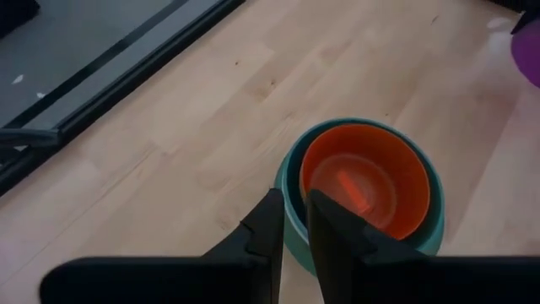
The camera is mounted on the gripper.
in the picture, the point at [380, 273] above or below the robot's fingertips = Below.
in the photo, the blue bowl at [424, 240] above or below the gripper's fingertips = Below.
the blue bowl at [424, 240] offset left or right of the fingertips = Right 0.123 meters.
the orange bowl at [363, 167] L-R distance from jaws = Right 0.088 meters.
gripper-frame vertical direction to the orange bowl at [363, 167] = Down.
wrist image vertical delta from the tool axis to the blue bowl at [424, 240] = Down 0.096 meters.
